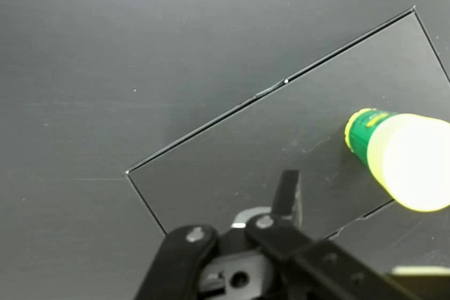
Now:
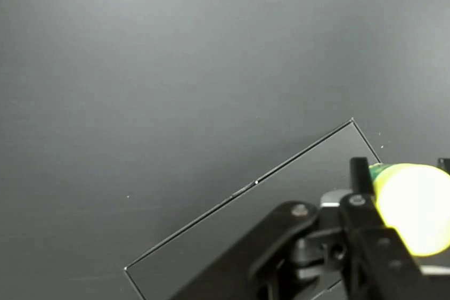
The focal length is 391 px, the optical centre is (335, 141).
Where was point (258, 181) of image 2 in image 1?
[288, 80]
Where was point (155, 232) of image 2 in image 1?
[165, 133]
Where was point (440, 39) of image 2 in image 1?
out of view
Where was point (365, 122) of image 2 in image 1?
[421, 20]
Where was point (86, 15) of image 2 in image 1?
out of view
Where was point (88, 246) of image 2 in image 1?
[89, 143]
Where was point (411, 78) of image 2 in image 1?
out of view
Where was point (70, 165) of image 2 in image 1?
[62, 46]
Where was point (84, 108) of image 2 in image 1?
out of view
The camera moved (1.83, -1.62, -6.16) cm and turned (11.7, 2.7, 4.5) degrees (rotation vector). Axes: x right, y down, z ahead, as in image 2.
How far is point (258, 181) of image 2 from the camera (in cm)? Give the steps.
In image 1: (288, 80)
Lens distortion: small
Without the rotation = (288, 80) rotated by (-11.7, -2.7, -4.5) degrees = (268, 165)
Parallax in y = 165 − 181 = -16 px
Pixels from centre = 165 − 141 = 24 px
Depth = (focal length × move down − pixels from centre × move ahead) / parallax = (391 × (-1.62) − 24 × (-6.16)) / (-16) = (-633.42 − (-147.84)) / (-16) = -485.58 / (-16) = 30.3 cm
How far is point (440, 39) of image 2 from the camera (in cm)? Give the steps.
In image 1: out of view, so can't triangulate
Estimated depth ≈ 40.3 cm
